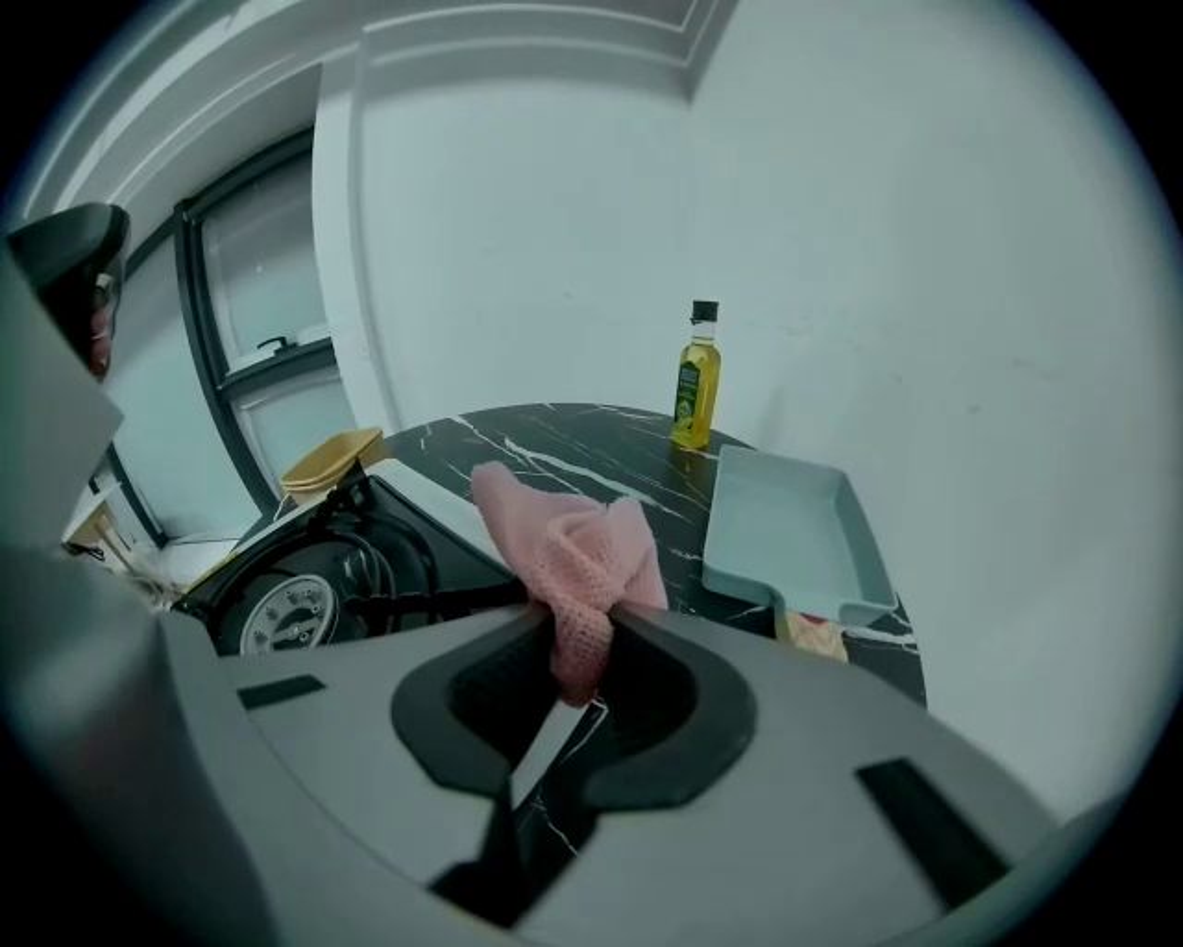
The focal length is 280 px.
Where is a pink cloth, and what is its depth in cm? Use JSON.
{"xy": [566, 546], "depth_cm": 9.6}
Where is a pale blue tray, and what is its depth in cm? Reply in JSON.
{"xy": [793, 518], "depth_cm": 26.3}
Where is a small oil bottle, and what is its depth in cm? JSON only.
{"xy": [695, 380], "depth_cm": 35.8}
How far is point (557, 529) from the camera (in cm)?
10.0
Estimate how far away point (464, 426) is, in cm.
51.6
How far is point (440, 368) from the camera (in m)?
0.72
